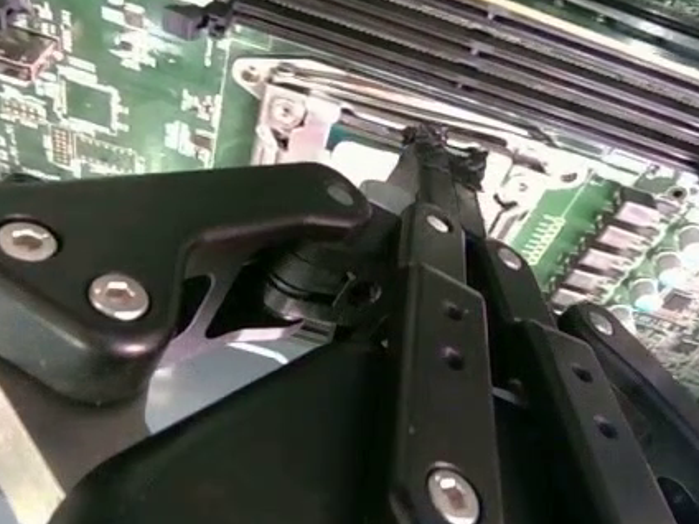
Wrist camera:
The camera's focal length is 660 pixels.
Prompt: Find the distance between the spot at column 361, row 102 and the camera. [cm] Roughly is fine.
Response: Maybe 17 centimeters.

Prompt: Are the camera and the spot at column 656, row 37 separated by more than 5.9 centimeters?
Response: Yep.

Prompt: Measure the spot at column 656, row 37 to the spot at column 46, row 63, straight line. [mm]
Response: 158 millimeters

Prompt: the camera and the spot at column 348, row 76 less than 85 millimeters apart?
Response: Nope.

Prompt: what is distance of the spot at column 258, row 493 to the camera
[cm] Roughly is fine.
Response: 6 centimeters.

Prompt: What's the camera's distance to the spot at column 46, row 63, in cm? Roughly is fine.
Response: 18 centimeters from the camera.

